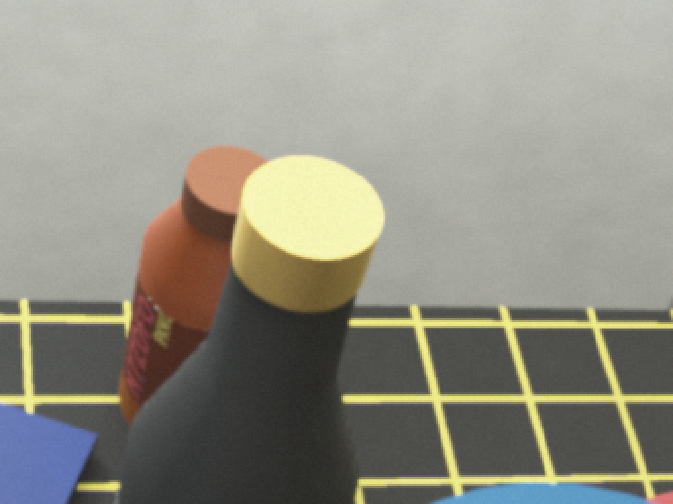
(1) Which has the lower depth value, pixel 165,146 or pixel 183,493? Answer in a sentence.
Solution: Pixel 183,493 is nearer the lens.
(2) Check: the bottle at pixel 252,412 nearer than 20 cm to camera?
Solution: No.
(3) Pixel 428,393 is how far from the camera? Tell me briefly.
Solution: Close to 62.7 cm.
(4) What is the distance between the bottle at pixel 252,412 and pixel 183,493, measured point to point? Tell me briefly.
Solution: approx 3.1 cm
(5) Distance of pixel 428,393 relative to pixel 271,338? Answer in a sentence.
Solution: It's about 27.3 cm.
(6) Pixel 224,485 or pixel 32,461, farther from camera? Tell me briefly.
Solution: Farther: pixel 32,461
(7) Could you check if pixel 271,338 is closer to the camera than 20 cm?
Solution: No.
